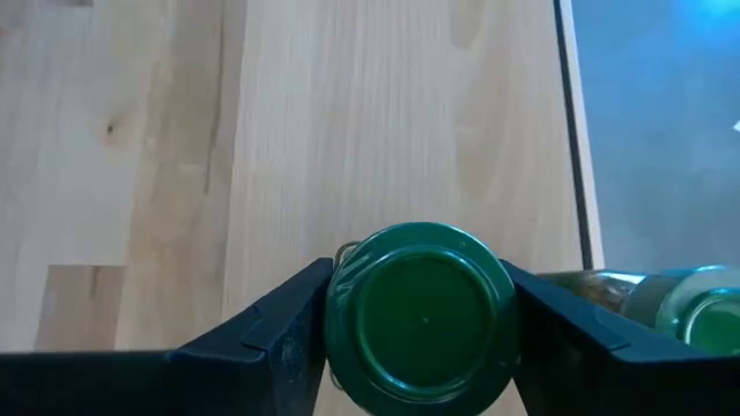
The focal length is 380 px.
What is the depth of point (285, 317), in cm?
7.0
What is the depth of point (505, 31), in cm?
23.5
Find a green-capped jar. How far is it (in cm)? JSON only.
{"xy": [422, 314], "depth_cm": 8.1}
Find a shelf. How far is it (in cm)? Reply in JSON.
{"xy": [382, 104], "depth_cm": 21.8}
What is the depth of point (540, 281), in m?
0.088
